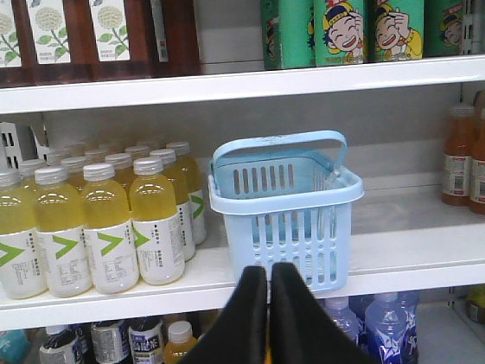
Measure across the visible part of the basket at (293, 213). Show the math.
True size: about 15.9 cm
Edges: (224, 221), (350, 208)
Apparent size = sqrt((350 - 224)^2 + (221 - 208)^2) = 127 px
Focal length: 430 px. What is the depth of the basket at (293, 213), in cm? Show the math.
Depth = focal length * true size / apparent size = 430 * 15.9 / 127 = 53.8 cm
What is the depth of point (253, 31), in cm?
83.7
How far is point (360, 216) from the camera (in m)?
0.844
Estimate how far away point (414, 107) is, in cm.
91.7
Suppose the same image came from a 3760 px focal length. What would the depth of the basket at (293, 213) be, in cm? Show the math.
Depth = focal length * true size / apparent size = 3760 * 15.9 / 127 = 470.7 cm
